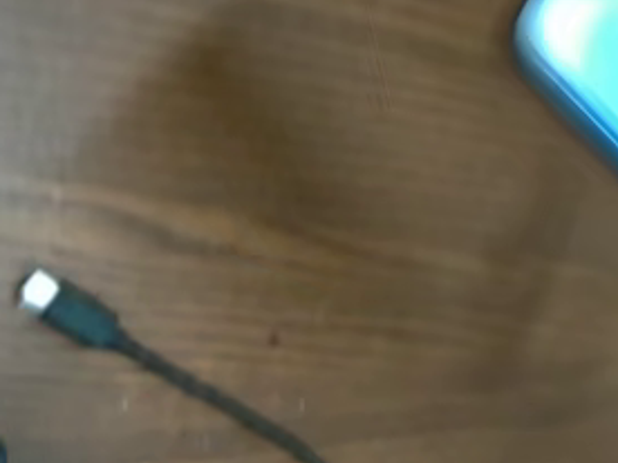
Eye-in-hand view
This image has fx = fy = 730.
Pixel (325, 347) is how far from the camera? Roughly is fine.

It's roughly 0.28 metres from the lens.

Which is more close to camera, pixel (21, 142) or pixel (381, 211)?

Going with pixel (21, 142).

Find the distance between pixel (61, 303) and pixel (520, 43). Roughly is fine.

The distance is about 0.14 metres.

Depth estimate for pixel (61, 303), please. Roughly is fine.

About 0.21 metres from the camera.

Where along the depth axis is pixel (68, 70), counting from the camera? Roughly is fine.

0.22 metres or so.

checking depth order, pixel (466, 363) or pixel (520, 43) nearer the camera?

Pixel (520, 43) is closer to the camera.

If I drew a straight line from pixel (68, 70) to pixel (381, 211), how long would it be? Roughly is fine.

My estimate is 0.14 metres.

